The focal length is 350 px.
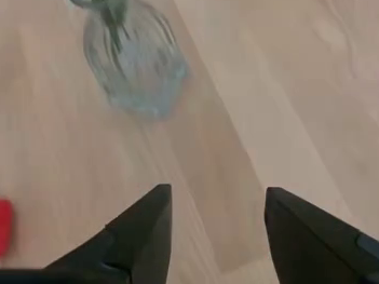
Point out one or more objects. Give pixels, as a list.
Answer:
- small clear vase (131, 61)

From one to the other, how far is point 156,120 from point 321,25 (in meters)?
0.154

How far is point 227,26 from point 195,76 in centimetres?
5.3

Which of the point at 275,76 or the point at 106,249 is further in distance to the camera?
the point at 275,76

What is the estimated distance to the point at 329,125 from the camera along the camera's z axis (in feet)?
0.823

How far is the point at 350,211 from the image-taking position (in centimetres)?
23.0

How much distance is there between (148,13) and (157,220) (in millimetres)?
262

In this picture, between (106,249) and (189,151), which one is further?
(189,151)

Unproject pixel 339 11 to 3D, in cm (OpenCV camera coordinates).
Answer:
(12.2, -10.7, 28.2)

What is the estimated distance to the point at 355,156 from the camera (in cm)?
24.1

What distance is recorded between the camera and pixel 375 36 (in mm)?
271

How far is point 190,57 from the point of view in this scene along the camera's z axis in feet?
0.929

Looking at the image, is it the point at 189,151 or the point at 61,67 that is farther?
the point at 61,67

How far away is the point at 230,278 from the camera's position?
22.4 cm

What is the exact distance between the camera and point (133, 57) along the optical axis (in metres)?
0.290

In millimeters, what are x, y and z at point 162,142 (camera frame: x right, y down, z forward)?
(-20, 0, 261)

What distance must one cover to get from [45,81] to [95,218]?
0.126 metres

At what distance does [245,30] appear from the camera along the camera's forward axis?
0.937 feet
